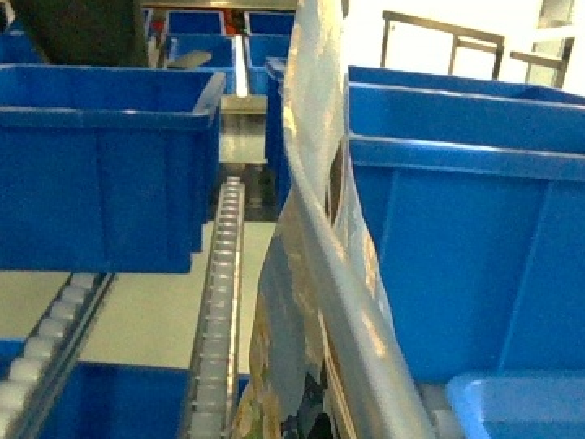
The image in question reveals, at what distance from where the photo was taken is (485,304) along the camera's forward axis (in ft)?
1.343

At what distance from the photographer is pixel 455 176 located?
377 millimetres

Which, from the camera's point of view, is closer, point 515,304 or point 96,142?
point 515,304

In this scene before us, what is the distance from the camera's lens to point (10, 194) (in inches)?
24.43

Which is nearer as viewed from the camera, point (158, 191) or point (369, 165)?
point (369, 165)

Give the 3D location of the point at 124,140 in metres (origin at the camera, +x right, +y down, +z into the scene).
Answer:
(-0.156, -0.072, 0.610)

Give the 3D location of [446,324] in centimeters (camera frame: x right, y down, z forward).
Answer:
(9.8, 6.7, 41.1)

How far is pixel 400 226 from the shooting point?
38.4 centimetres

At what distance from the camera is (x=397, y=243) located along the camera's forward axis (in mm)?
388

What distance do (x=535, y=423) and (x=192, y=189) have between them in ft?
1.224

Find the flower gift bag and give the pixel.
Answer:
(307, 191)

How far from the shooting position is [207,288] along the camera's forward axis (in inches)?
26.01

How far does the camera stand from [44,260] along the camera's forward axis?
0.651m

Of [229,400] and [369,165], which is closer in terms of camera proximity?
[369,165]

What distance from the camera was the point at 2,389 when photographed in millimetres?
446

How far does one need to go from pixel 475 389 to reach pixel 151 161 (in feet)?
1.192

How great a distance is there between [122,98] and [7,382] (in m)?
0.607

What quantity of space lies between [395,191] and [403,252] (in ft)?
0.133
